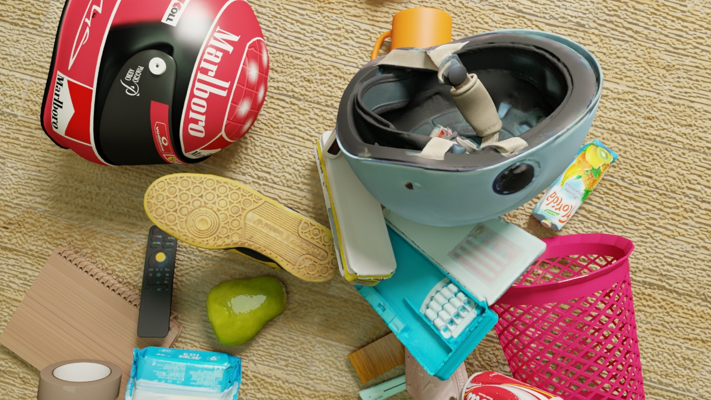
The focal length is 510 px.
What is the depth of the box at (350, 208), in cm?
63.0
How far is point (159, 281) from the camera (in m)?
0.68
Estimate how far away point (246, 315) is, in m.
0.66
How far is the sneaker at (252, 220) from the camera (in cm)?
63.7
